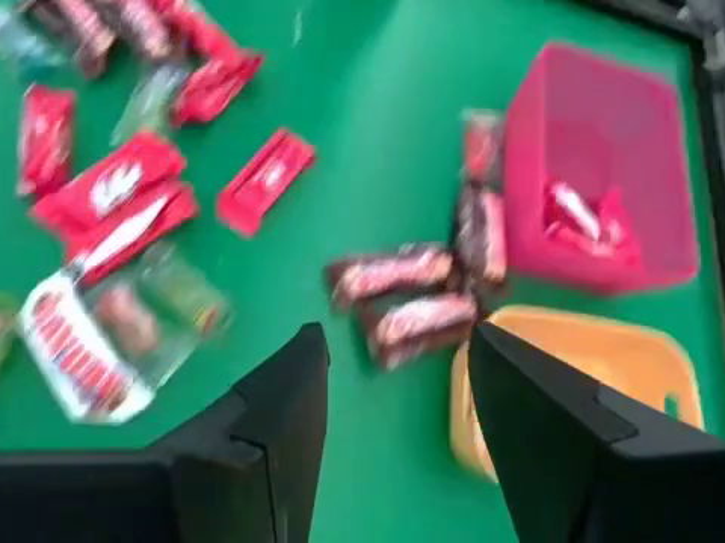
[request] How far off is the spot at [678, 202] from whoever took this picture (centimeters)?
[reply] around 38 centimeters
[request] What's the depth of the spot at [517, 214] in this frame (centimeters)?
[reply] around 37 centimeters
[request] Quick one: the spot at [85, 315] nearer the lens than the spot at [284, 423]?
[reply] no
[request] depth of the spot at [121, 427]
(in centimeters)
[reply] around 28 centimeters
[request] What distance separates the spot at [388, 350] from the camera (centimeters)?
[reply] around 32 centimeters
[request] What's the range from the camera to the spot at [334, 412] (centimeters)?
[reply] around 32 centimeters
